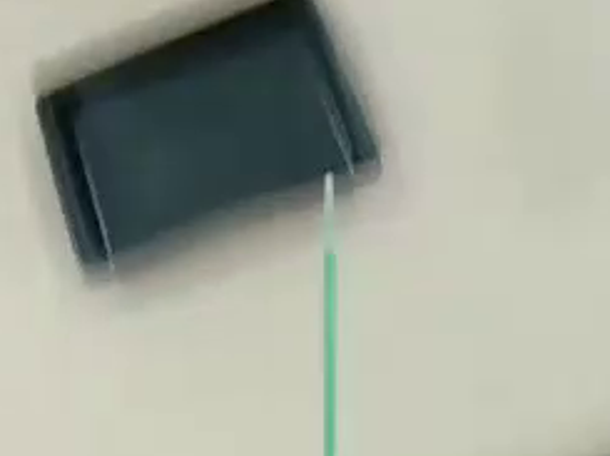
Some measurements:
What does the tray at x=240, y=110 measure lengthwise, in centimeters? Answer in a sentence.
I make the tray at x=240, y=110 about 18.8 centimetres.
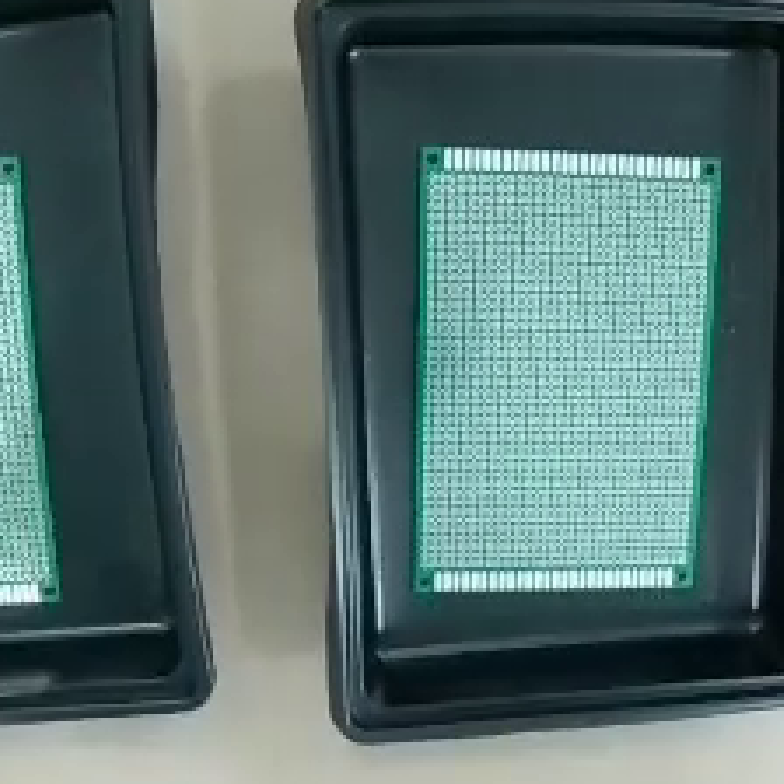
What does the perforated green board at x=565, y=260 measure lengthwise, in centimeters? Answer in a sentence.
I make the perforated green board at x=565, y=260 about 11.8 centimetres.
